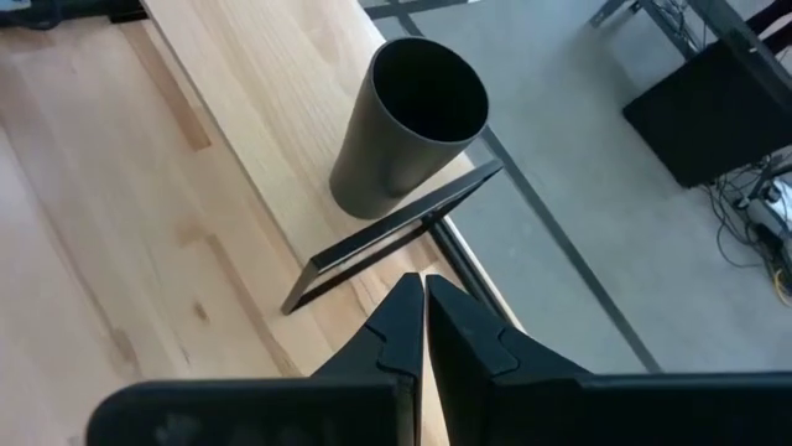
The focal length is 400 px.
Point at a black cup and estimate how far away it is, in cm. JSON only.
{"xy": [422, 104], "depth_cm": 27.5}
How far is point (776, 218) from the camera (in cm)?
224.9
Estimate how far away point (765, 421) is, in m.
0.036
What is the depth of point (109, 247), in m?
0.384
